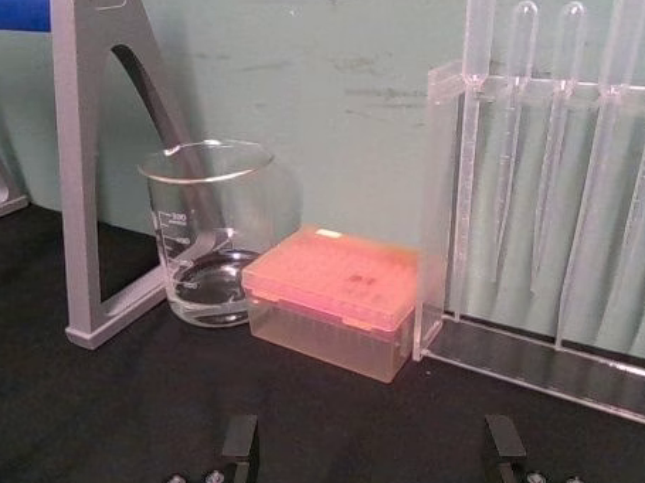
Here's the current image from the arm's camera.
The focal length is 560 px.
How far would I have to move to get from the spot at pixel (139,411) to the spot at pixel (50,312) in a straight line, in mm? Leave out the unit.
150

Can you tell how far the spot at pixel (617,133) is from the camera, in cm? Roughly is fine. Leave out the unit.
31

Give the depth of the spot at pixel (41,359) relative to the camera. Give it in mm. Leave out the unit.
383

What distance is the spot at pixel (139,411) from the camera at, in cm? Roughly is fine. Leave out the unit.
33

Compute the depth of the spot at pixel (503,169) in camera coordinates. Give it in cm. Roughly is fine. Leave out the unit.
35

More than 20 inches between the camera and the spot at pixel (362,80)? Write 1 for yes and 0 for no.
0

